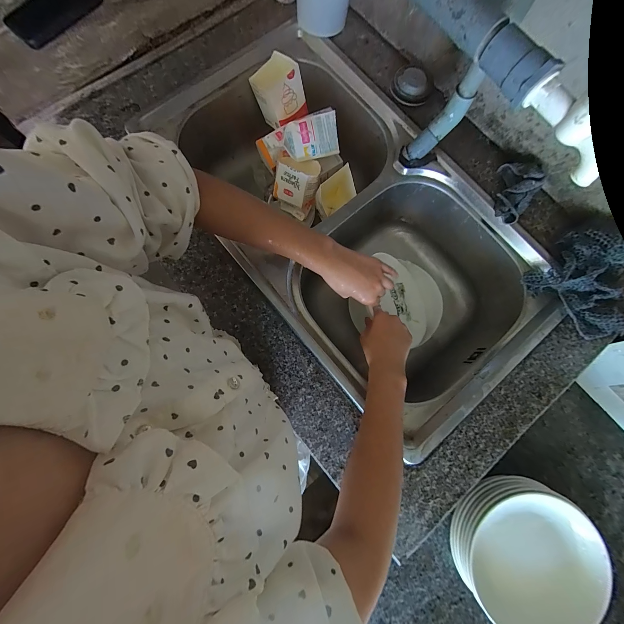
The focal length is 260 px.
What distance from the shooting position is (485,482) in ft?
1.478

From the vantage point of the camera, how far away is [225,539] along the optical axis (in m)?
0.159

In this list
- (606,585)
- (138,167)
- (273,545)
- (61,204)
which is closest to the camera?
(61,204)

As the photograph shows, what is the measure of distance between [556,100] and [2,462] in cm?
44.4

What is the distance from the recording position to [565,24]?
33.6cm

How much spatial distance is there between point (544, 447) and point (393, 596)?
384 millimetres

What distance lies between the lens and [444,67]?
0.478 meters

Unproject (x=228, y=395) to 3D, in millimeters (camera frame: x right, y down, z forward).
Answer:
(-70, 70, 221)

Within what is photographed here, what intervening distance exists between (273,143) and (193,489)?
61.4 cm

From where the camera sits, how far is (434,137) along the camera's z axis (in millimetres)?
443

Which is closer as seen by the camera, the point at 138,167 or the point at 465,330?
the point at 138,167

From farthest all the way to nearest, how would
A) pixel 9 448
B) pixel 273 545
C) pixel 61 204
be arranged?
pixel 273 545 → pixel 61 204 → pixel 9 448

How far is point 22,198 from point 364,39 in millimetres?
651

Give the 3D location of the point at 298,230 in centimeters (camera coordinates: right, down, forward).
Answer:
(-1.9, -11.3, 36.5)

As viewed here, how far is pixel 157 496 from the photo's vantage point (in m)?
0.145

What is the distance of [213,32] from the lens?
513 millimetres

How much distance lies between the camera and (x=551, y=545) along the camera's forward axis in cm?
40.1

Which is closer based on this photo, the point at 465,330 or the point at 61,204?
the point at 61,204

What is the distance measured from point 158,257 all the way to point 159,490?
0.738ft

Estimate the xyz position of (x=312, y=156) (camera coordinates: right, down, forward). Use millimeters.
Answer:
(0, -310, 525)

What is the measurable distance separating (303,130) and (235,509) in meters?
0.575

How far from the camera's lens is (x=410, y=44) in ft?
1.607

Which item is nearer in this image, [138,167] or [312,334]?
[138,167]
